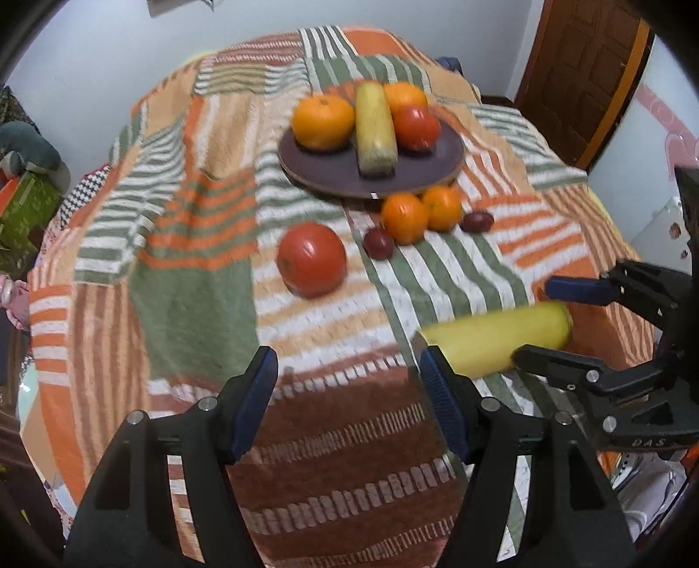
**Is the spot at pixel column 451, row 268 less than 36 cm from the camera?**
yes

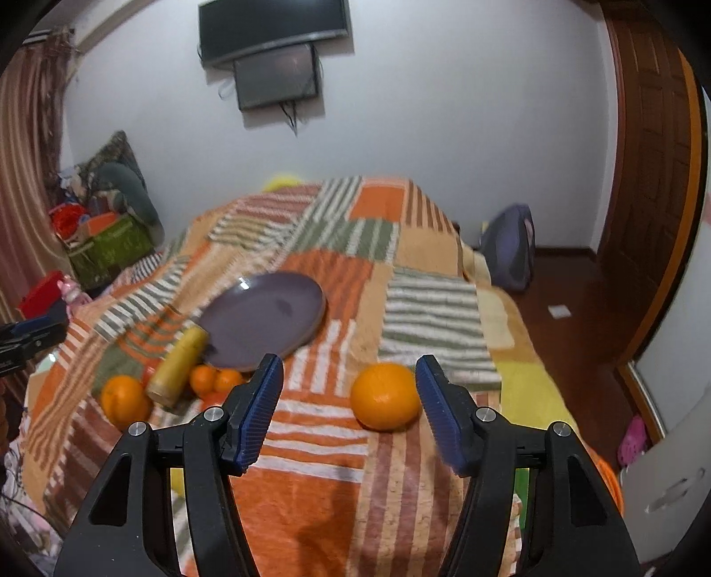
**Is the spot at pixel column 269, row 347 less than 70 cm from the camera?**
yes

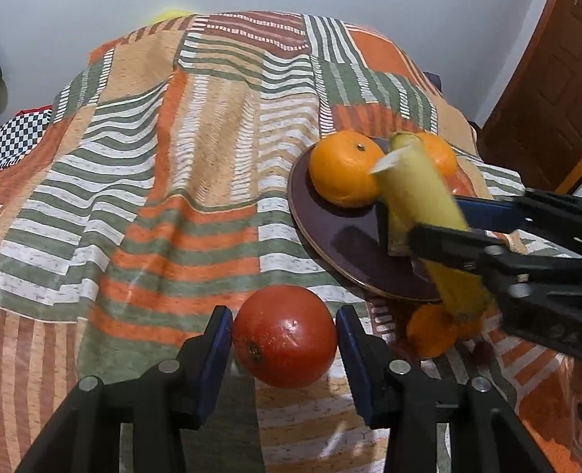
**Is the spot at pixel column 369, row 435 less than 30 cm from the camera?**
yes

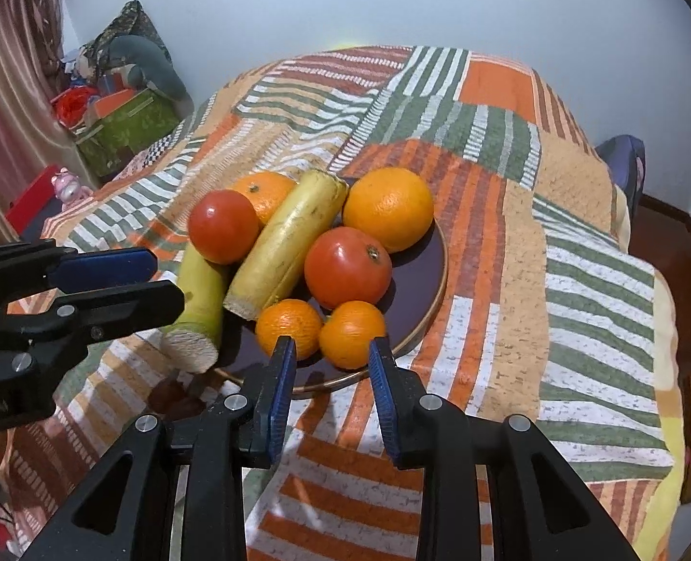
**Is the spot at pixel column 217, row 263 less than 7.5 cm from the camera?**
no

